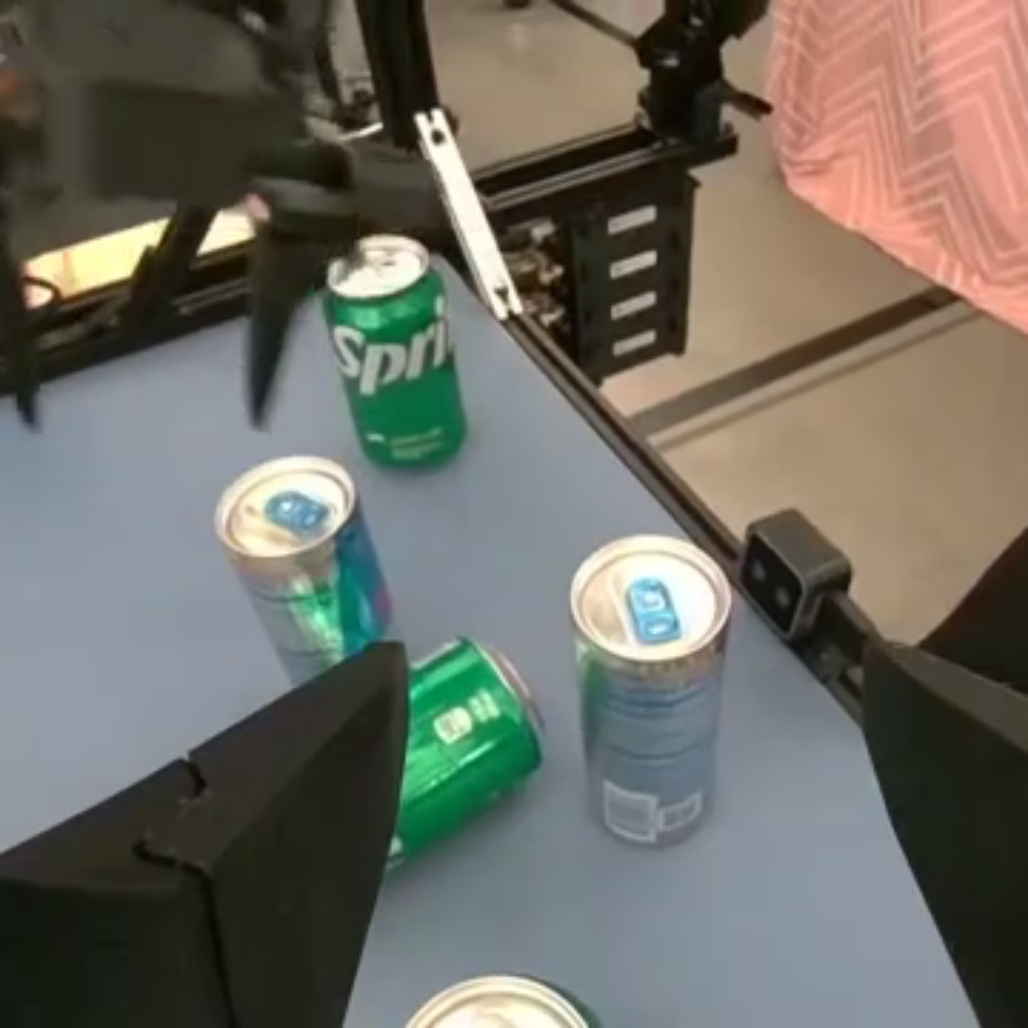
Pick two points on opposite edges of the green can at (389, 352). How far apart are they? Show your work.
True span: about 6.0 cm
Edges: (339, 360), (449, 344)
Apparent span = sqrt((449 - 339)^2 + (360 - 344)^2) = 111 px
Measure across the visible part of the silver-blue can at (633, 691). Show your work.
True span: about 4.8 cm
Edges: (581, 691), (721, 691)
Apparent span = 721 - 581 = 140 px
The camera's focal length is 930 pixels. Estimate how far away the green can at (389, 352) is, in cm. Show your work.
Distance from the camera = focal length * true span / apparent span = 930 * 6.0 / 111 = 50.3 cm
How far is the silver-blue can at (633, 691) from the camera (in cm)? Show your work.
Distance from the camera = focal length * true span / apparent span = 930 * 4.8 / 140 = 31.9 cm
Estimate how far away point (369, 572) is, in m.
0.370
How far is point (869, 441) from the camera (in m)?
1.909
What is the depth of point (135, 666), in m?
0.472
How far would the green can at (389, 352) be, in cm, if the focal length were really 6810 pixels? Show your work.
Distance from the camera = focal length * true span / apparent span = 6810 * 6.0 / 111 = 368.1 cm
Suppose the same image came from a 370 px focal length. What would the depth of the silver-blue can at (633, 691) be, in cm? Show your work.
Distance from the camera = focal length * true span / apparent span = 370 * 4.8 / 140 = 12.7 cm
